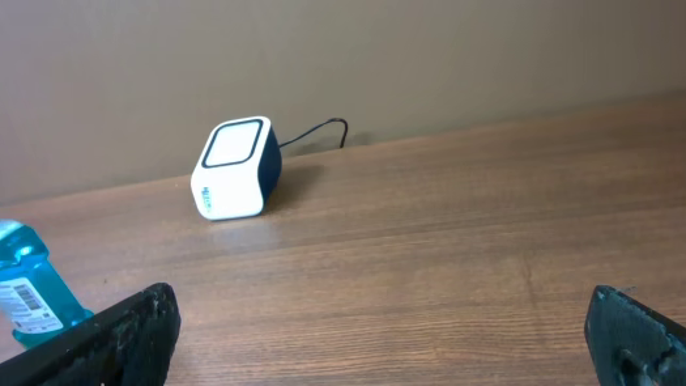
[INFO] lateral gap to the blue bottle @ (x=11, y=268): 27.6 centimetres to the left
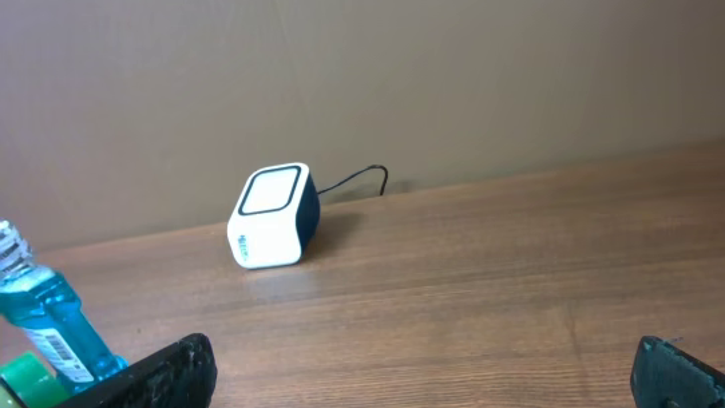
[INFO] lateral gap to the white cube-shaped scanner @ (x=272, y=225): 17.8 centimetres to the left
